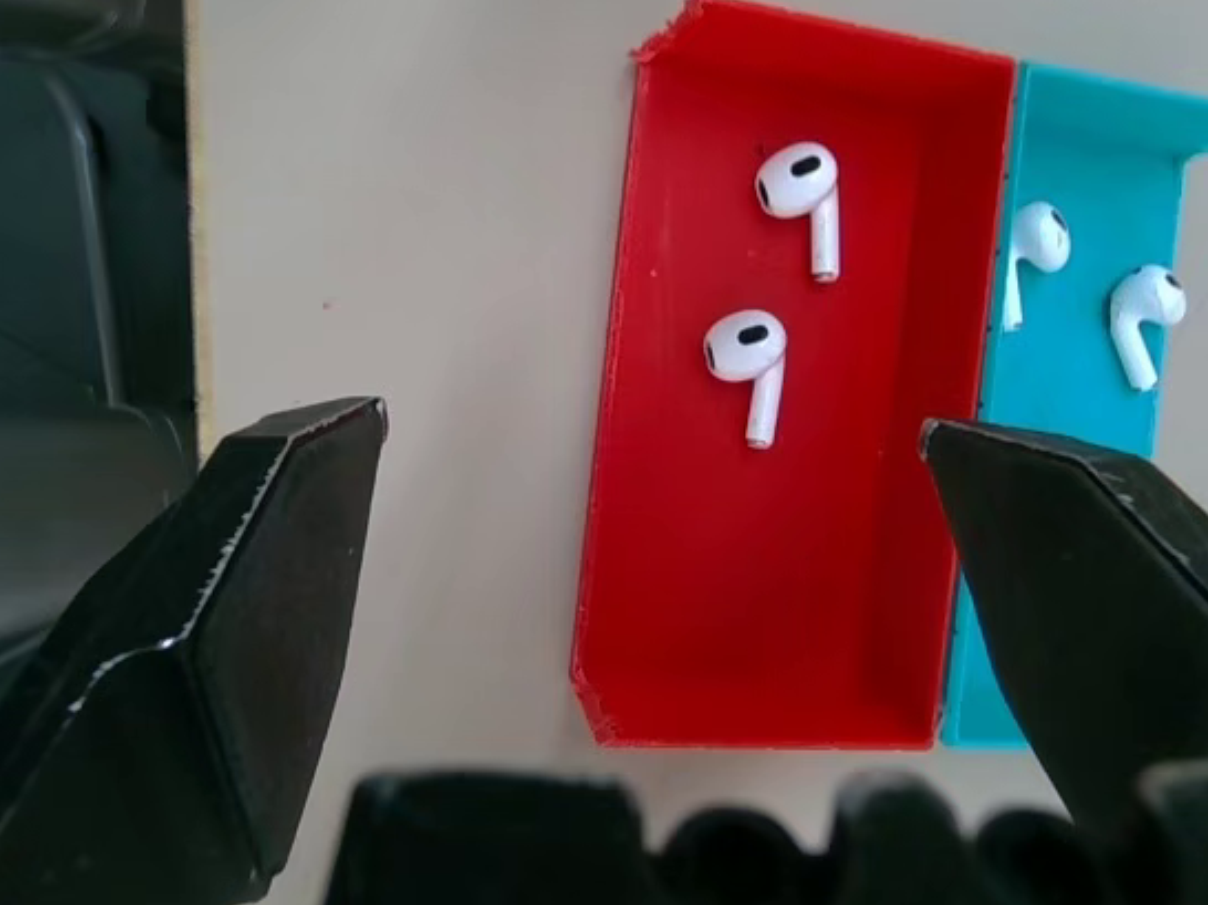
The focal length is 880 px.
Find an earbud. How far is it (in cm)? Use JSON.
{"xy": [746, 344], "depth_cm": 19.3}
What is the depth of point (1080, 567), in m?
0.07
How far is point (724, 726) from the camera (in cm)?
18.6
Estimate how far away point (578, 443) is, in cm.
19.7
